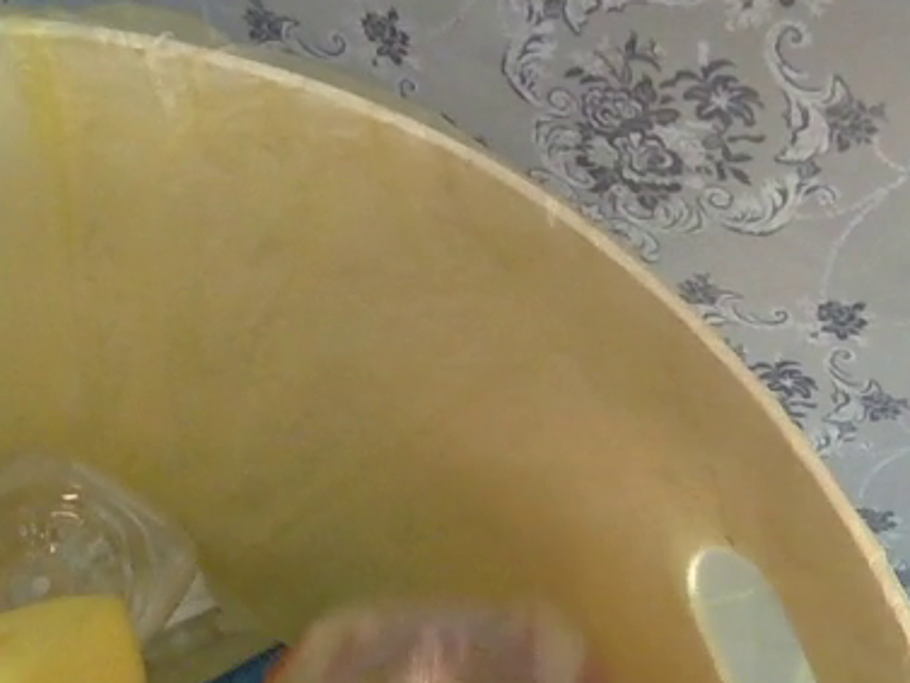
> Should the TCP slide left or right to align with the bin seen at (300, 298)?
left
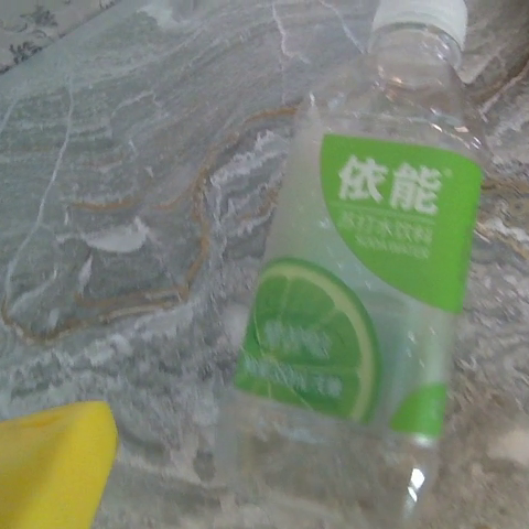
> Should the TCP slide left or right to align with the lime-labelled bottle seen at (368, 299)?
right
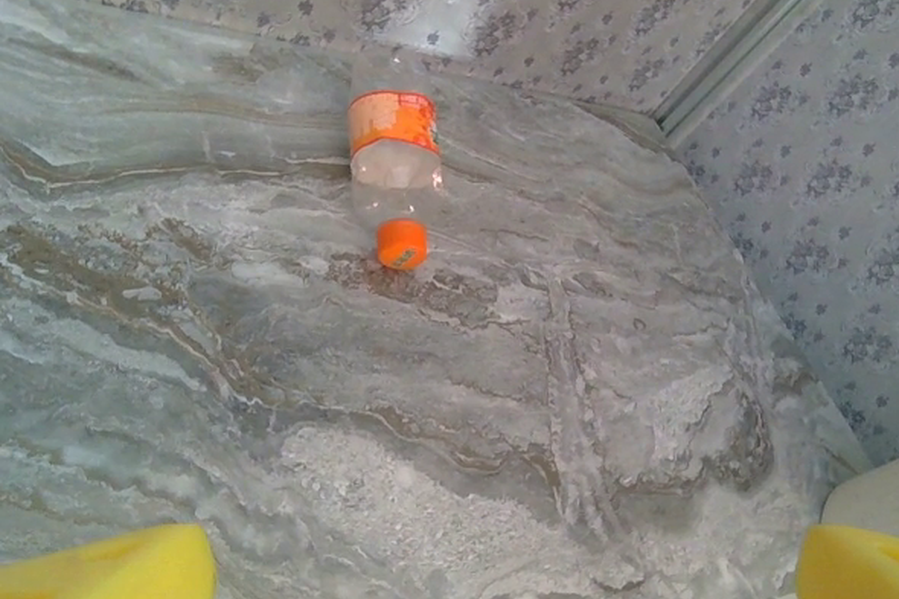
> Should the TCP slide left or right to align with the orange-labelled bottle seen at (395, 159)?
left
